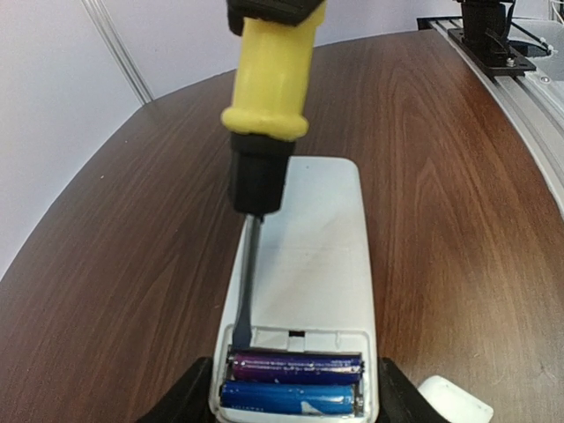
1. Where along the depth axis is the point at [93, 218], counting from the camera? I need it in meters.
I'd estimate 0.323 meters.
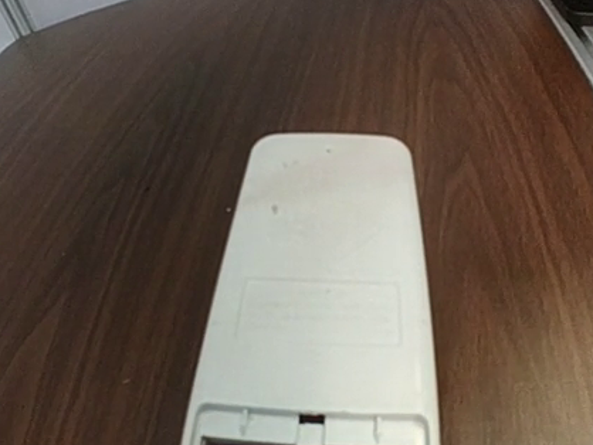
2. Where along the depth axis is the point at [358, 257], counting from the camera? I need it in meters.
I'd estimate 0.120 meters.
